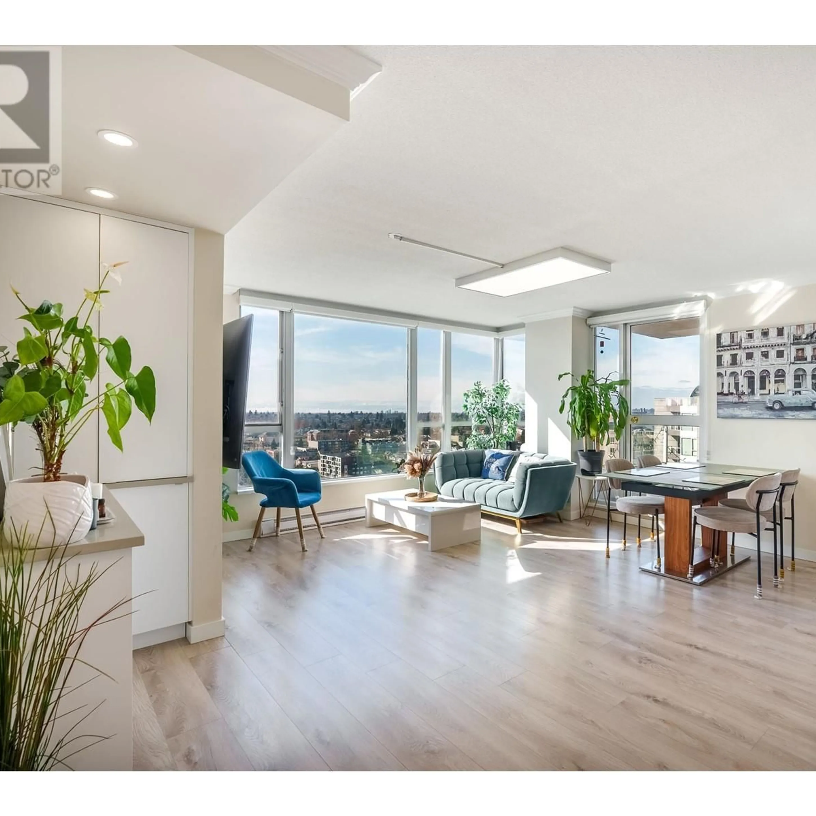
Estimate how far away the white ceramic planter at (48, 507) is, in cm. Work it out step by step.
Endpoints: (3, 512), (92, 512)
Real size ≈ 24.7 cm
Size in pixels = 92 - 3 = 89 px
Focal length ≈ 520 px
Depth = focal length · real size / size in pixels = 520 · 24.7 / 89 = 144.3 cm
